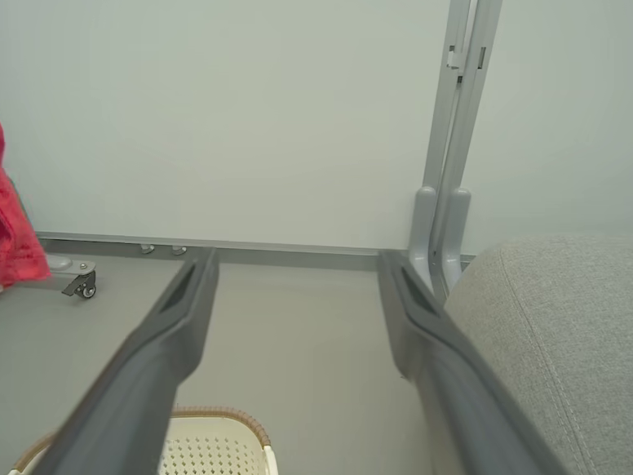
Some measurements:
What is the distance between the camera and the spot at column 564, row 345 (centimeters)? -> 35.0 centimeters.
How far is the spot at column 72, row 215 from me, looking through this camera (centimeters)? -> 92.1 centimeters.
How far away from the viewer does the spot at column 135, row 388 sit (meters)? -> 0.067 meters.
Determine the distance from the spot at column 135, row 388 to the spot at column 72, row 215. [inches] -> 40.4 inches.
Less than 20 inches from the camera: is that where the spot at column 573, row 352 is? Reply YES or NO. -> YES.
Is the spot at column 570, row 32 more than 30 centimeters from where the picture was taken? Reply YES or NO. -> YES.
